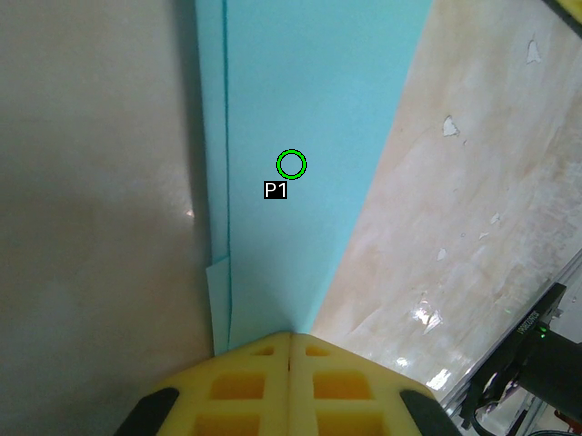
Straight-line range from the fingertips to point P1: 51 mm.
